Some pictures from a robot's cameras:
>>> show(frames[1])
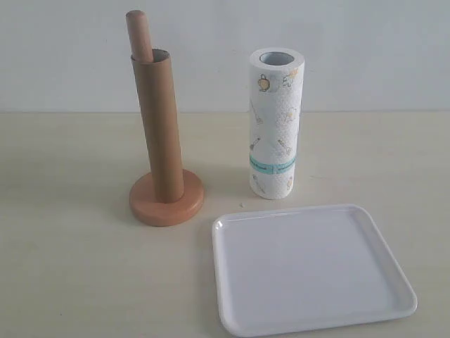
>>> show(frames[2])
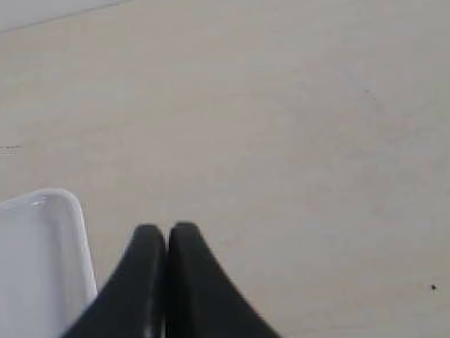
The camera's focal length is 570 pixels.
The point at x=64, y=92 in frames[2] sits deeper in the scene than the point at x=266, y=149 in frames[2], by 10.5 cm.
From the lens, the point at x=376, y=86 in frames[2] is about 44.6 cm away.
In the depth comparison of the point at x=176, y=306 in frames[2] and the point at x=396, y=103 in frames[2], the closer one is the point at x=176, y=306 in frames[2].
